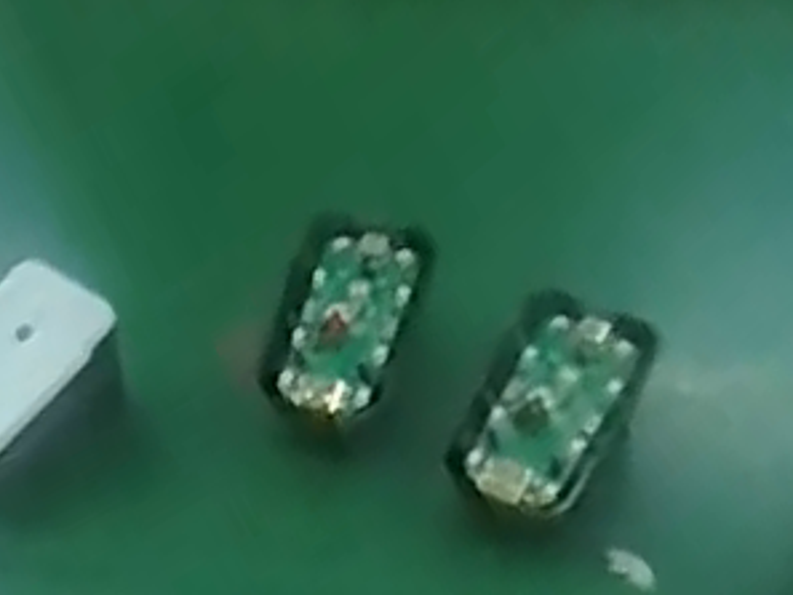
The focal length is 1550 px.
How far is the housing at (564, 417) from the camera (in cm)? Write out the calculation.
Endpoints: (602, 311), (497, 509)
Actual size ≈ 6.6 cm
Size in pixels = √((602 − 497)² + (509 − 311)²) = 224 px
Distance from the camera = focal length × actual size / size in pixels = 1550 × 6.6 / 224 = 45.7 cm
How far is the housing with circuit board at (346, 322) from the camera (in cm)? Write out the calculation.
Endpoints: (389, 226), (315, 421)
Actual size ≈ 6.5 cm
Size in pixels = √((389 − 315)² + (421 − 226)²) = 209 px
Distance from the camera = focal length × actual size / size in pixels = 1550 × 6.5 / 209 = 48.2 cm
